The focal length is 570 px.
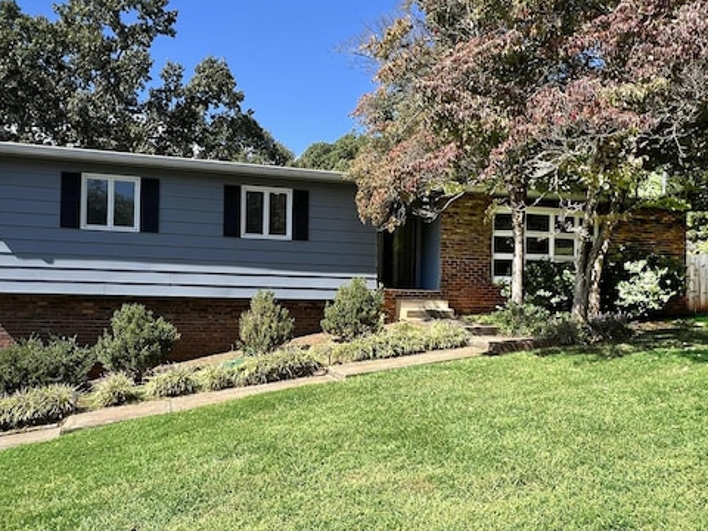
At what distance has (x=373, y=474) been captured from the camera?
3993 millimetres

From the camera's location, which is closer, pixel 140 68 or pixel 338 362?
pixel 338 362

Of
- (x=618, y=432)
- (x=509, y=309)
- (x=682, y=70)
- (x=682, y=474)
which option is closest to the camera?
(x=682, y=474)

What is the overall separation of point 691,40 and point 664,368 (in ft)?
11.4

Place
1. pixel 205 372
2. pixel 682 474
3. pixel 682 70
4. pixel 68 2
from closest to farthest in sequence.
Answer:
1. pixel 682 474
2. pixel 682 70
3. pixel 205 372
4. pixel 68 2

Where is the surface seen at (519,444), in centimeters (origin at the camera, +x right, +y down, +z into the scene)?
(127, 138, 444)

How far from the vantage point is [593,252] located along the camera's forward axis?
8.95 meters

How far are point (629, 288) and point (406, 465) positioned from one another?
33.7 feet

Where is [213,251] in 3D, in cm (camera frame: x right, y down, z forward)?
(-278, -27, 1119)

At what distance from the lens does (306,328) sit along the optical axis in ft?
39.6

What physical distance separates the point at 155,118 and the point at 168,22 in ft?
15.3

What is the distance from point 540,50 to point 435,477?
5108mm

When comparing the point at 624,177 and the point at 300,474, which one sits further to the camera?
the point at 624,177

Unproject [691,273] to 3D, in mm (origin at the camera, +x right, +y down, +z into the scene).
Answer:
(8233, 223, 14681)

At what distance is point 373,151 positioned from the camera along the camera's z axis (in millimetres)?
10927

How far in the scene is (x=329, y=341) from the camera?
1025 centimetres

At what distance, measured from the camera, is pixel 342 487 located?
3.78 meters

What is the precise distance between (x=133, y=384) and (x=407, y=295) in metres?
6.06

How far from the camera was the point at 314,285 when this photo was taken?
38.7 ft

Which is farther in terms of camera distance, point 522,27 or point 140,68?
point 140,68

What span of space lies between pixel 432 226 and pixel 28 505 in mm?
10294

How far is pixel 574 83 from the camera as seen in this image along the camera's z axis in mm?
6419

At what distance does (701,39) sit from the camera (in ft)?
19.4
